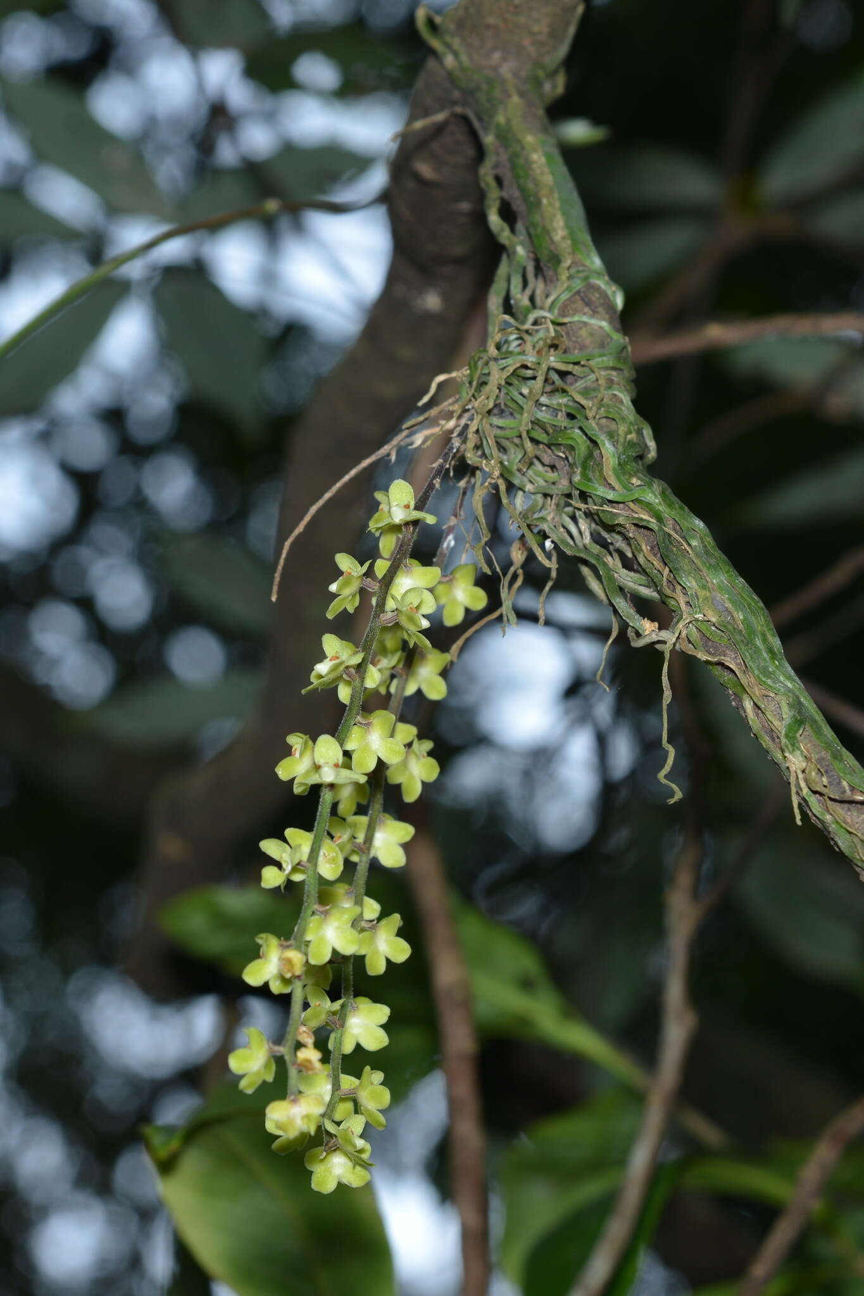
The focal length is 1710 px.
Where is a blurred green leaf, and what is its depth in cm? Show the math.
Position in the image: (485, 948)
Edge pixels: (174, 901), (640, 1072)
Span in the image = √((640 − 174)² + (1072 − 901)²) = 496 px
True span ≈ 13.9 cm
Distance = focal length × true span / span in the image = 1710 × 13.9 / 496 = 47.9 cm
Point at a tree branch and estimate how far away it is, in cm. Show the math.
Position in the image: (315, 462)
Edge pixels: (153, 986), (457, 99)
Span in the image = √((457 − 153)² + (986 − 99)²) = 938 px
True span ≈ 22.5 cm
Distance = focal length × true span / span in the image = 1710 × 22.5 / 938 = 41.0 cm
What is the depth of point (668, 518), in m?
0.220
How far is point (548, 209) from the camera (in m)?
0.254
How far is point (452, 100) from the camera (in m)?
0.298
